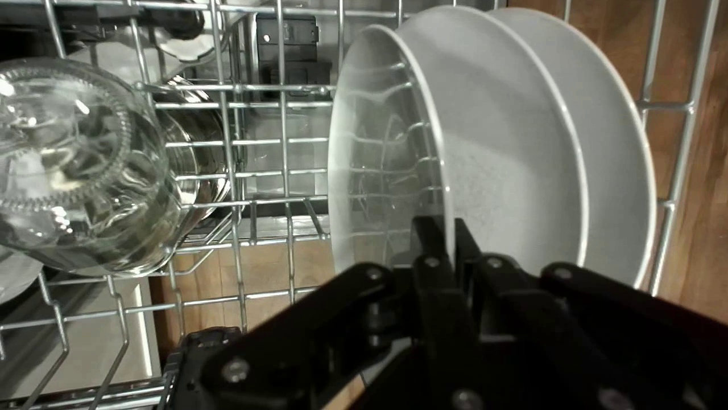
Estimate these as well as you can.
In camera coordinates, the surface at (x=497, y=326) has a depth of 111 mm.
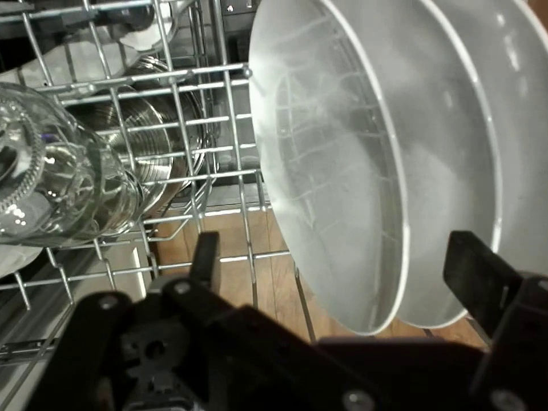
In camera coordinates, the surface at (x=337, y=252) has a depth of 252 mm.
